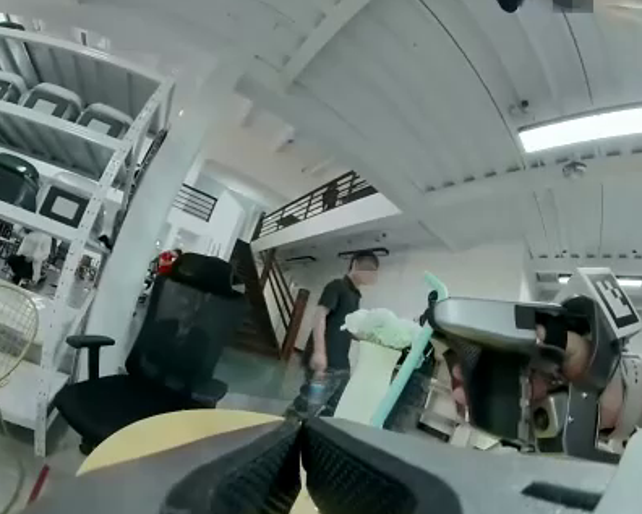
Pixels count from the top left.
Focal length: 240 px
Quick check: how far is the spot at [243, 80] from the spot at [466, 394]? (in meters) 2.37
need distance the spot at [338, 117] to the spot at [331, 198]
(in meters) 2.92
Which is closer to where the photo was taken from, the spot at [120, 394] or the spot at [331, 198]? spot at [120, 394]
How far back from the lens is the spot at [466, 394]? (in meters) 0.17
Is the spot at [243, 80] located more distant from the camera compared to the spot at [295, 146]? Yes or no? no
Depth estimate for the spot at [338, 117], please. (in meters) 2.28
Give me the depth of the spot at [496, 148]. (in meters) 1.99
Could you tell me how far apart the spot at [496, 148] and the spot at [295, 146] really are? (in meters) 6.15
